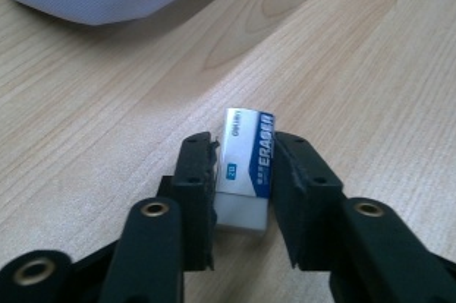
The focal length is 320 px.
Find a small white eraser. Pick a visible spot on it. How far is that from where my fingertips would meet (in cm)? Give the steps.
Where the fingertips would meet: pixel (238, 161), depth ≈ 11.4 cm
Small white eraser: pixel (247, 147), depth ≈ 9.5 cm
Forward = object depth − fingertip depth = 9.5 − 11.4 = -1.9 cm
Right of the fingertips ≈ 0.1 cm
Down from the fingertips ≈ -0.6 cm
Straight-line distance = √(forward² + right² + down²) = √((-1.9)² + 0.1² + (-0.6)²) = 2.0 cm
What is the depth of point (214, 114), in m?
0.129
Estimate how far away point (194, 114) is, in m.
0.128
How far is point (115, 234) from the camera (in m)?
0.105
